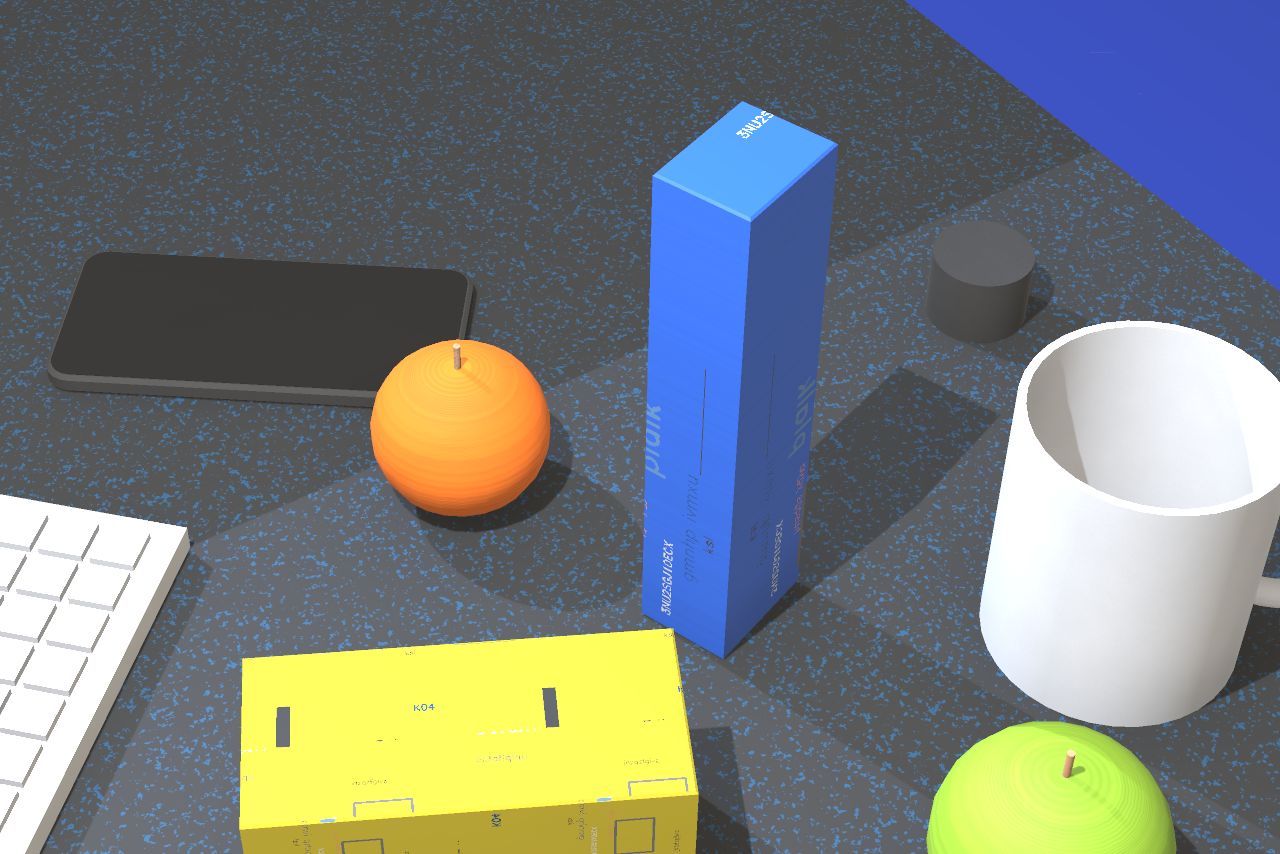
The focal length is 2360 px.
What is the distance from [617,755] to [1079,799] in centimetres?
13.4

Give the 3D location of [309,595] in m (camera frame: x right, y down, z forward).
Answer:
(-0.116, 0.059, 0.825)

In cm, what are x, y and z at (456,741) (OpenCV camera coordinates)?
(-5.4, 9.2, 68.9)

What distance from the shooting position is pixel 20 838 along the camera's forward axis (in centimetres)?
73.3

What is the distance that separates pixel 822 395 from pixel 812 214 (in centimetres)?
20.4

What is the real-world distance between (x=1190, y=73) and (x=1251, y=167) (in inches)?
5.69

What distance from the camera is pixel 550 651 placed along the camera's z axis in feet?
2.342

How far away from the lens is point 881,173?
1001 millimetres

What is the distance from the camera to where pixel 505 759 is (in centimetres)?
68.4

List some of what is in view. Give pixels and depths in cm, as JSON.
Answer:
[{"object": "phone", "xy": [250, 326], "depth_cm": 91.3}, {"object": "cap", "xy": [979, 281], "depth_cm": 90.6}]

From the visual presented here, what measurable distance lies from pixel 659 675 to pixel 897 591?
5.92 inches

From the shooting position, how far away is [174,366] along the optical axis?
35.27 inches

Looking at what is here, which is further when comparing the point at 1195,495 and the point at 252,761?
the point at 1195,495

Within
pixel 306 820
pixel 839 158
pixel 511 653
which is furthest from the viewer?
pixel 839 158

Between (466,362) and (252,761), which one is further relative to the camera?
(466,362)

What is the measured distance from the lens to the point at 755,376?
0.723 m

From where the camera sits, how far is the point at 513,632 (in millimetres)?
814

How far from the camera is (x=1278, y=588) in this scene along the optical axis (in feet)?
2.613
